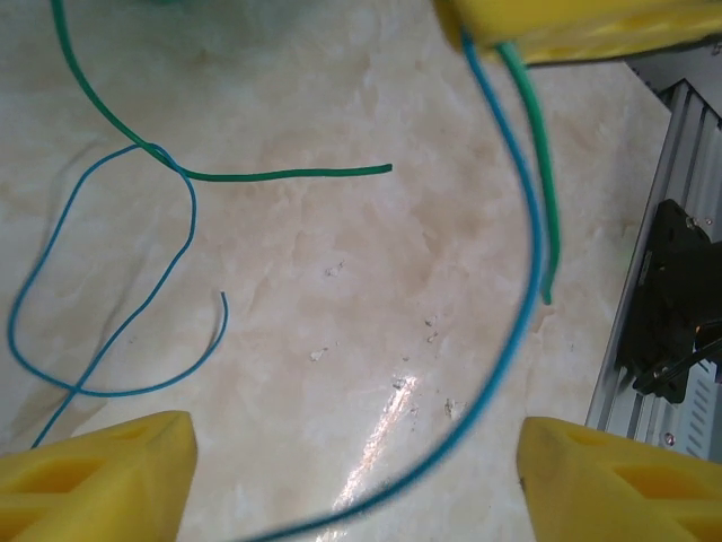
| the spot at column 135, row 172 distance from viewpoint | 0.23 m |
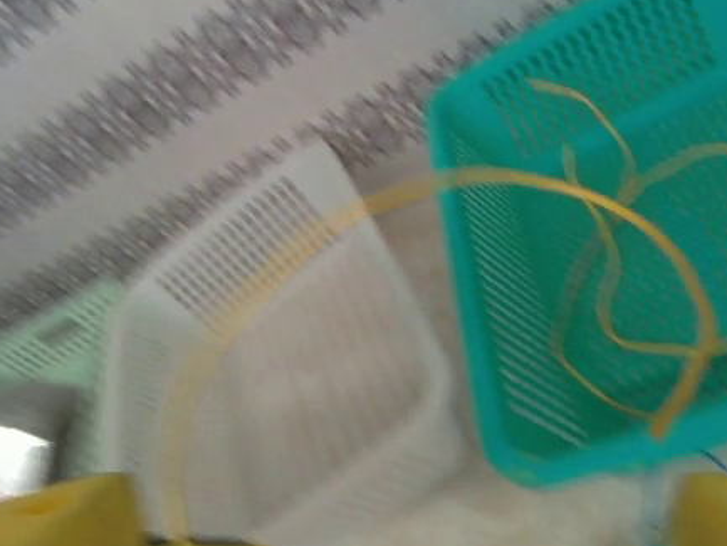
| the spot at column 655, row 94 distance from viewpoint | 0.51 m |
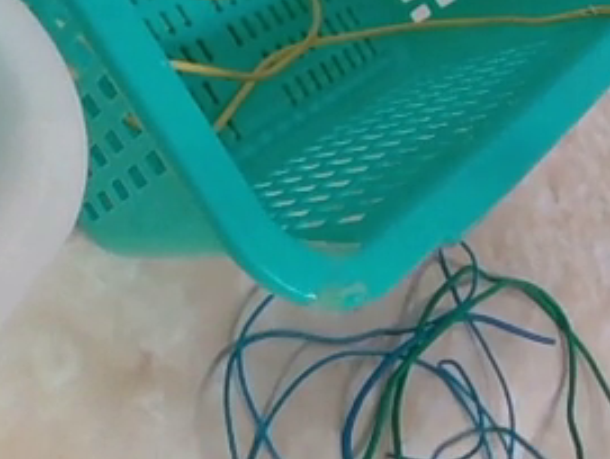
| the spot at column 593, row 352 distance from viewpoint | 0.44 m |
